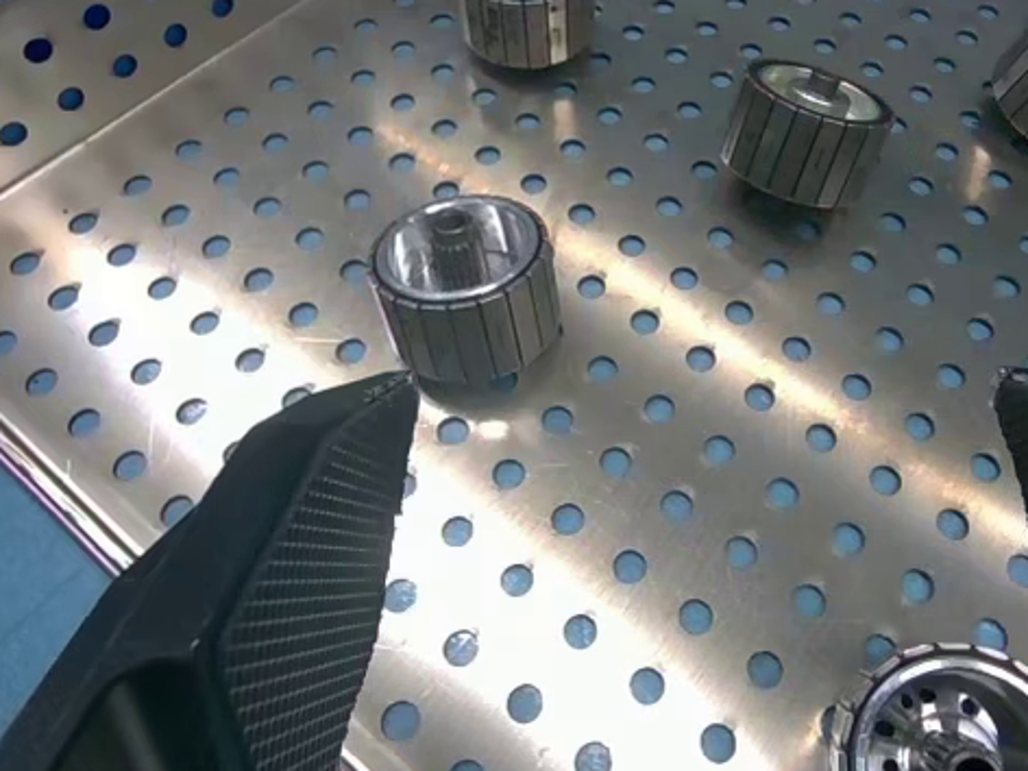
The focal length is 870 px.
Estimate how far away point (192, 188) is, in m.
0.224
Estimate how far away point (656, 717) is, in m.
0.160
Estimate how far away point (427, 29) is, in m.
0.261
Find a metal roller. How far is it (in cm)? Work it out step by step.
Pixel: (462, 268)
Endpoints: (386, 317), (552, 262)
Span in the image = sqrt((552 - 386)^2 + (317 - 262)^2) = 175 px
True span: about 3.6 cm
Distance = focal length * true span / span in the image = 870 * 3.6 / 175 = 17.9 cm
